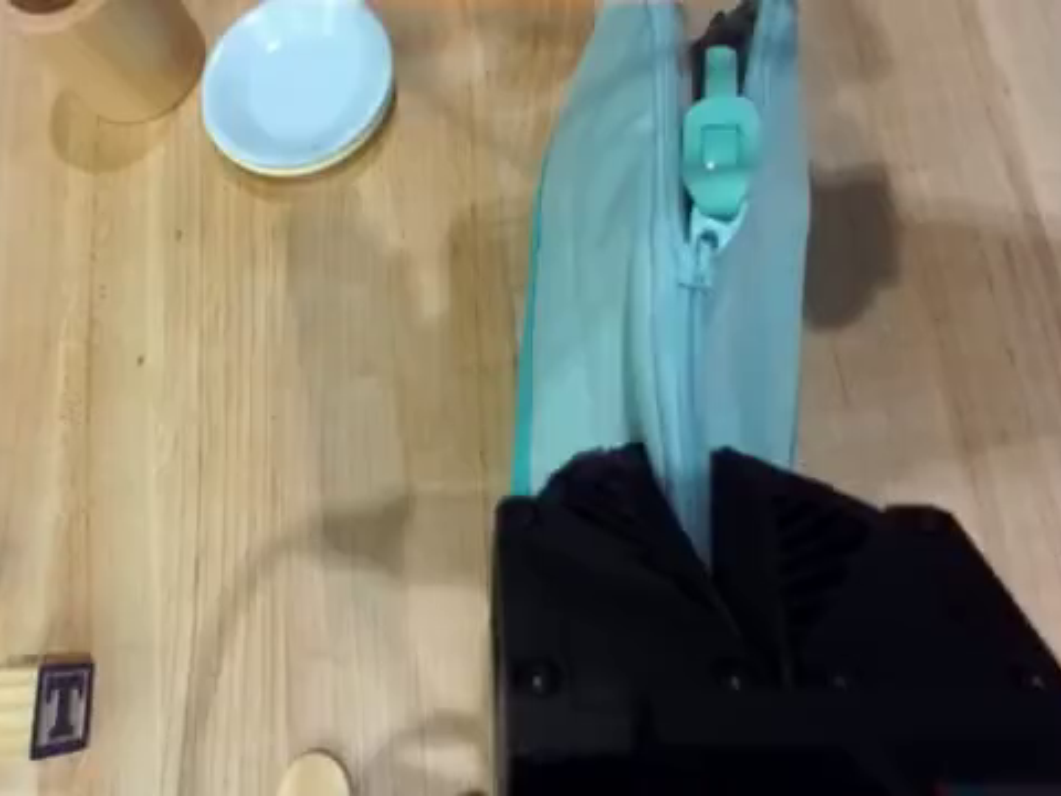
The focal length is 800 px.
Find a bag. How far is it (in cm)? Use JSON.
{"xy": [662, 312], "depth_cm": 18.5}
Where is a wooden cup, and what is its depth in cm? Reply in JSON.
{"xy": [122, 45], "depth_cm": 30.5}
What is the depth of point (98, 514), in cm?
29.9
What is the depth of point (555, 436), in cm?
20.9
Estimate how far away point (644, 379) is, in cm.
18.6
